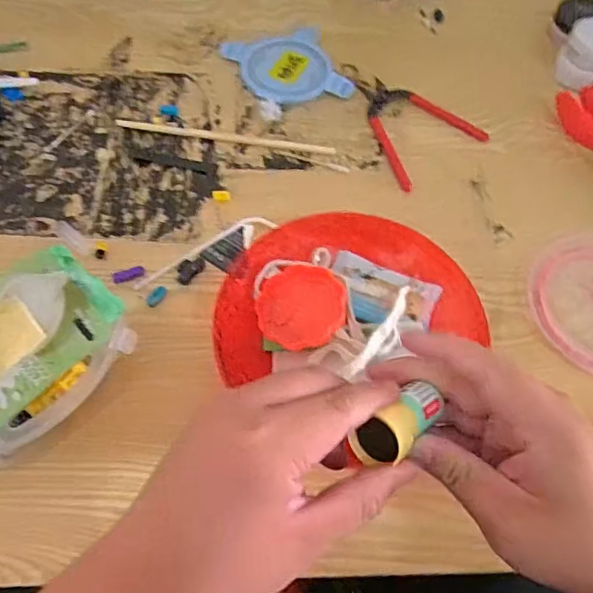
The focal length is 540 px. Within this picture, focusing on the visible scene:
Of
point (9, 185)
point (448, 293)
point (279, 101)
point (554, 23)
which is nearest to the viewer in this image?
point (448, 293)

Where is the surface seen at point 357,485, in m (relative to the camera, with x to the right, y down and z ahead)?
(0.026, 0.080, 0.229)

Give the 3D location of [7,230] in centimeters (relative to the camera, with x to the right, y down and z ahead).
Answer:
(-26.4, -6.0, 49.1)

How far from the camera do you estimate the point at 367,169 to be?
1.780ft

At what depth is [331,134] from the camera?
0.56 m

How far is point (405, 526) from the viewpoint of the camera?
16.04 inches

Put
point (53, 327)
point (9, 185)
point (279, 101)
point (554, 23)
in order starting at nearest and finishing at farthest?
point (53, 327) < point (9, 185) < point (279, 101) < point (554, 23)

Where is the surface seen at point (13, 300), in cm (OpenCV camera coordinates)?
(-19.1, 0.3, 36.4)

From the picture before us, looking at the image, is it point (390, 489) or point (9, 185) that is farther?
point (9, 185)

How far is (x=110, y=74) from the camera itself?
59.2cm

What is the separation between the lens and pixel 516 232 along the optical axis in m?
0.51

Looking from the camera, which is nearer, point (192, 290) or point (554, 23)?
point (192, 290)

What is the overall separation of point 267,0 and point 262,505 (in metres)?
0.63

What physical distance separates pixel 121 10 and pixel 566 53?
1.673ft

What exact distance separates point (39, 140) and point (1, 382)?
30.4 centimetres

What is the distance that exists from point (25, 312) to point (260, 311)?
173 mm

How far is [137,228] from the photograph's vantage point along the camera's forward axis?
49.9 centimetres

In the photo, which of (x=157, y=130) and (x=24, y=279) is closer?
(x=24, y=279)

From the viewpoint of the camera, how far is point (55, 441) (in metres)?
0.40

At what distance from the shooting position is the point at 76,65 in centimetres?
59.3

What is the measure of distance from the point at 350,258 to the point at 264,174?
0.447ft

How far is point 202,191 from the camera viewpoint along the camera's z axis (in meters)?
0.52

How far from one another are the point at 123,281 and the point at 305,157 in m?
0.22
